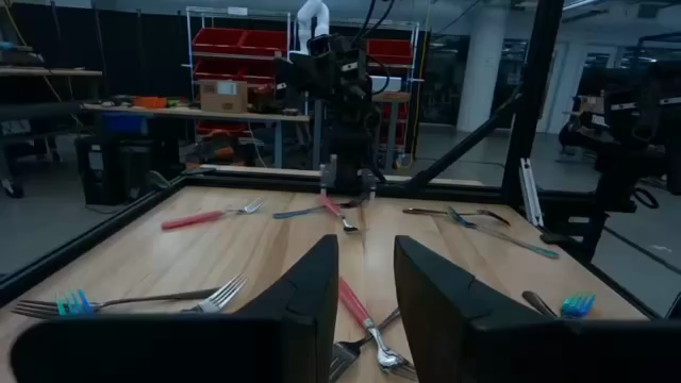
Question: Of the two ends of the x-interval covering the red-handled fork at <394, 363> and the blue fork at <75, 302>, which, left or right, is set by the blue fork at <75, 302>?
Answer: left

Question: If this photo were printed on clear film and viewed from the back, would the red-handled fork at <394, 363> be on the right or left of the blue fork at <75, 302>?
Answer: left

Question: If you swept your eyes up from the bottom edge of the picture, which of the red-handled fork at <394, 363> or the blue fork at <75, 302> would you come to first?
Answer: the red-handled fork

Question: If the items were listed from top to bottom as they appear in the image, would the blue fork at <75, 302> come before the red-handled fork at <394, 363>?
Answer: yes

